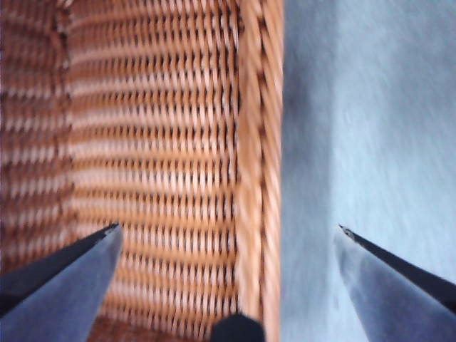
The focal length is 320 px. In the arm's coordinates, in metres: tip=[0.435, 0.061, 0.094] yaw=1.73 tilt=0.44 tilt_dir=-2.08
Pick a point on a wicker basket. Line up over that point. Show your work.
Wicker basket: at (141, 105)
Going straight down, the gripper lands at: (248, 219)
Error right in the image ≈ -0.085 m
Error up in the image ≈ 0.059 m
Image right, in the arm's axes = (cos(yaw), sin(yaw)) = (cos(1.73), sin(1.73)) = (-0.159, 0.987)
Image up, in the arm's axes = (-sin(yaw), cos(yaw)) = (-0.987, -0.159)
Move = error right × image right + error up × image up = -0.085 × (-0.159, 0.987) + 0.059 × (-0.987, -0.159) = (-0.045, -0.093) m
New position = tip + move = (0.435, 0.061) + (-0.045, -0.093) = (0.390, -0.032) m
Distance to move = √((-0.045)² + (-0.093)²) = 0.103 m
Lined up before the move (within 0.02 m)? 0.103 ≥ 0.02, so no
